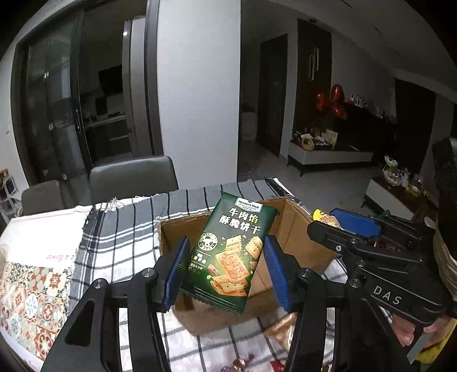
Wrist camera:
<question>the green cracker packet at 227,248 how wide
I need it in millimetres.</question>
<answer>about 43 mm</answer>
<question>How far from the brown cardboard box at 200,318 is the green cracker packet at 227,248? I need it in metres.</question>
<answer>about 0.116 m</answer>
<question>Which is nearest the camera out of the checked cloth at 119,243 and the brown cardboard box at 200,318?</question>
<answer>the brown cardboard box</answer>
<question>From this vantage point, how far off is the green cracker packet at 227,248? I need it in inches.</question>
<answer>about 4.4 in</answer>
